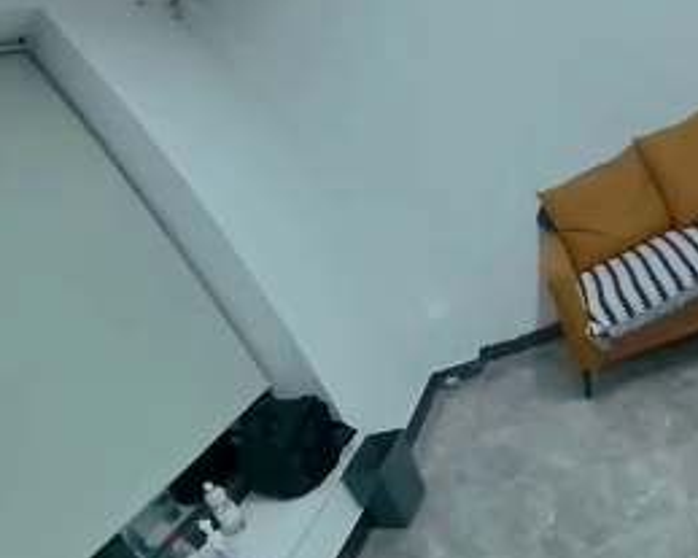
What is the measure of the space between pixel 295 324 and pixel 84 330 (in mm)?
804

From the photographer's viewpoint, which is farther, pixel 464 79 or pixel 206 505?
pixel 464 79

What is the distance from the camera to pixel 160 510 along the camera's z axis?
1293 millimetres

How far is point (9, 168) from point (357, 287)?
1.651 m

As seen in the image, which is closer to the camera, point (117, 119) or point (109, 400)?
point (109, 400)

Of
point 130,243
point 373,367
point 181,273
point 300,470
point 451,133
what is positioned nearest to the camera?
point 300,470

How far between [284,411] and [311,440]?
0.136 metres

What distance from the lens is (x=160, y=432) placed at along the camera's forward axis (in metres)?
1.133

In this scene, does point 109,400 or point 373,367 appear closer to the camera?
point 109,400

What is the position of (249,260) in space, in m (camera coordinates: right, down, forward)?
(-0.365, -0.080, 1.566)

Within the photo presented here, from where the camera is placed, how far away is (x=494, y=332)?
244.7 centimetres

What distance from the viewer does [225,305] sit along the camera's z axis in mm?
1612

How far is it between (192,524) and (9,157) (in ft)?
5.227

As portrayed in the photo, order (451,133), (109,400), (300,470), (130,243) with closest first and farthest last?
(109,400) → (300,470) → (130,243) → (451,133)

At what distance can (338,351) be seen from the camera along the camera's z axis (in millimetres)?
1781

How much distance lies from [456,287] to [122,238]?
5.756ft

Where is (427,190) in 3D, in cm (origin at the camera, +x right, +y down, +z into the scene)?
(40.7, -45.3, 231.8)

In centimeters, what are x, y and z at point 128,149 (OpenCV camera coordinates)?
(-82.8, -57.4, 151.5)

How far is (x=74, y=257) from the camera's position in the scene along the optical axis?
3.815 ft

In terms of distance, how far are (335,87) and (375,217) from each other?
711mm

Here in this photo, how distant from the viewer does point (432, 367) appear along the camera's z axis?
2569 mm

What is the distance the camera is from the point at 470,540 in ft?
4.219

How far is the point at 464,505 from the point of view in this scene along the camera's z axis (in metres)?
1.477
